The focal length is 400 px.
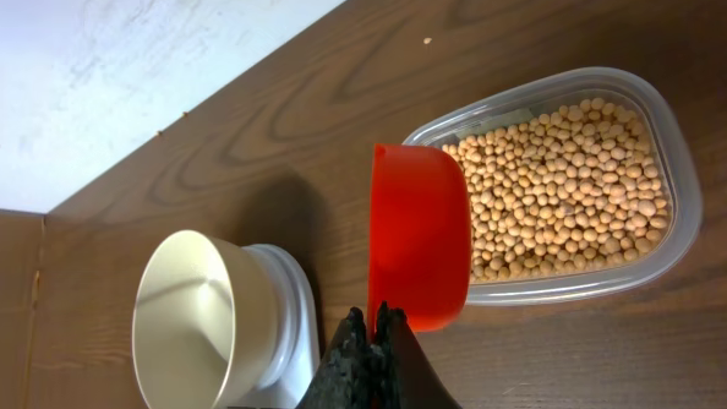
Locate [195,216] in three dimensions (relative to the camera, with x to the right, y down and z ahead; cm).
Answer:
(-23.1, 1.6, 54.1)

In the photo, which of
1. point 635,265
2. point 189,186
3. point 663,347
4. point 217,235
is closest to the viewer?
point 635,265

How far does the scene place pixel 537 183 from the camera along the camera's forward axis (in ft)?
0.764

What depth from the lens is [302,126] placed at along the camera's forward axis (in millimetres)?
439

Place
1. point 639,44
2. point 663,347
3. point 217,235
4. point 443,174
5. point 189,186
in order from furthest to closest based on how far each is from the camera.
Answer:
1. point 189,186
2. point 217,235
3. point 639,44
4. point 663,347
5. point 443,174

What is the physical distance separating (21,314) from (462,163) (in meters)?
1.049

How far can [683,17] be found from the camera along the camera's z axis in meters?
0.247

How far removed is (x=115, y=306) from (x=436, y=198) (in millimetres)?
706

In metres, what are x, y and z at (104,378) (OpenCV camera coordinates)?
(-0.418, 0.281, 0.631)

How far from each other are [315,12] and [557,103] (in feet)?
1.011

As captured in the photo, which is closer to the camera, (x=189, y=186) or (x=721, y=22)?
(x=721, y=22)

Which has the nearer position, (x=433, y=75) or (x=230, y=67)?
(x=433, y=75)

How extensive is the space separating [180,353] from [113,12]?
355 mm

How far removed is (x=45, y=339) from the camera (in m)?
0.813

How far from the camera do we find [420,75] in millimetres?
358

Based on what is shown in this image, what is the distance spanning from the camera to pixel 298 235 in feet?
1.374

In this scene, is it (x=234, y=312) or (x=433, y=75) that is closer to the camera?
(x=234, y=312)

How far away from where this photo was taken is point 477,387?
0.940 ft

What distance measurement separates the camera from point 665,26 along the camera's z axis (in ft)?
0.827

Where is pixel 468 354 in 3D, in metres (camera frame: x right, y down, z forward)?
(0.078, 0.111, 0.294)

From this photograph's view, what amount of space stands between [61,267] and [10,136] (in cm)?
33.1

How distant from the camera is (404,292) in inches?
4.17

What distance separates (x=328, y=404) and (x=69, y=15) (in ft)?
1.647
